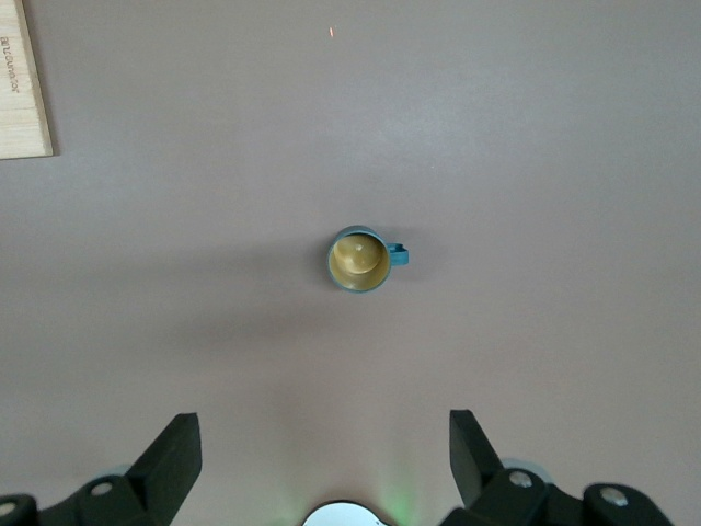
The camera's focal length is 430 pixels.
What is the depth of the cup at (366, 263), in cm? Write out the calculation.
Physical size: about 9.4 cm
Edges: (330, 245), (388, 275)
Size in pixels = sqrt((388 - 330)^2 + (275 - 245)^2) = 65 px
Depth = focal length * physical size / size in pixels = 430 * 9.4 / 65 = 62.2 cm
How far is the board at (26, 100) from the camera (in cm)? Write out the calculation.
Physical size: about 17.6 cm
Edges: (26, 25), (26, 157)
Size in pixels = 157 - 25 = 132 px
Depth = focal length * physical size / size in pixels = 430 * 17.6 / 132 = 57.3 cm
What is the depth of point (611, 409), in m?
0.678
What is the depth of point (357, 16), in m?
0.572
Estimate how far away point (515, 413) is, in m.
0.682
